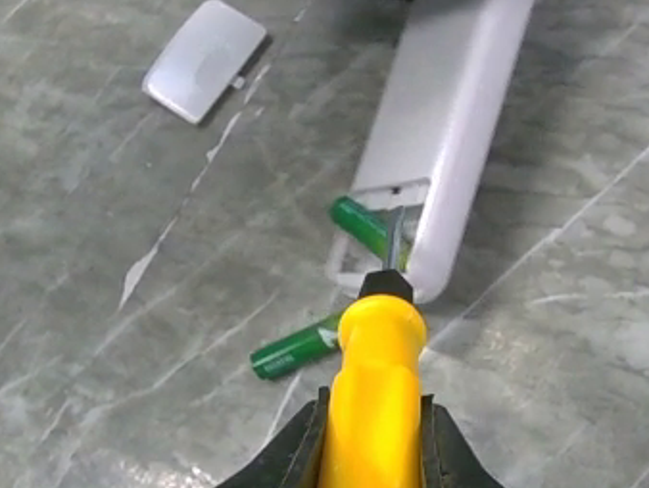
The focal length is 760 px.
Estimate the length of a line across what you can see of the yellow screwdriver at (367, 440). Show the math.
Physical size ≈ 1.6 cm
Endpoints: (325, 440), (419, 441)
Apparent size = √((419 - 325)² + (441 - 440)²) = 94 px
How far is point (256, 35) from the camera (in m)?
0.300
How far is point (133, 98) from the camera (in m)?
0.313
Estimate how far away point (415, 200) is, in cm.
22.5
